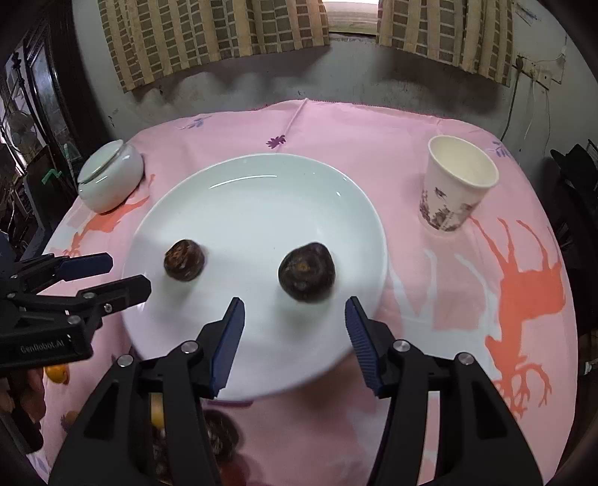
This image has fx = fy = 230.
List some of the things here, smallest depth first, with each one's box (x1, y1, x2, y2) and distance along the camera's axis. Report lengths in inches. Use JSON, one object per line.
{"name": "dark brown water chestnut", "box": [278, 242, 335, 302], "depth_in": 6.7}
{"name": "white paper cup", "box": [419, 135, 499, 234], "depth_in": 7.0}
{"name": "dark brown water chestnut", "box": [164, 239, 205, 282], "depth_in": 7.5}
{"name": "large white plate", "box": [123, 154, 387, 400], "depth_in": 9.6}

